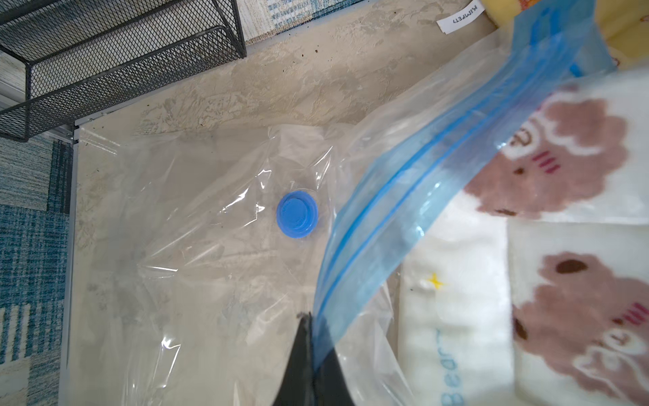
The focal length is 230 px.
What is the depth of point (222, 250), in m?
0.299
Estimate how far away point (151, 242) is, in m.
0.325
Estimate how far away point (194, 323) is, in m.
0.286
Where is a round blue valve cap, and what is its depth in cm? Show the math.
Location: (296, 207)
Edges: (276, 216), (317, 212)
Size in pixels = sqrt((317 - 276)^2 + (216 - 212)^2) = 41 px
Real size ≈ 5.0 cm
Depth = focal length * real size / size in pixels = 230 * 5.0 / 41 = 28.0 cm
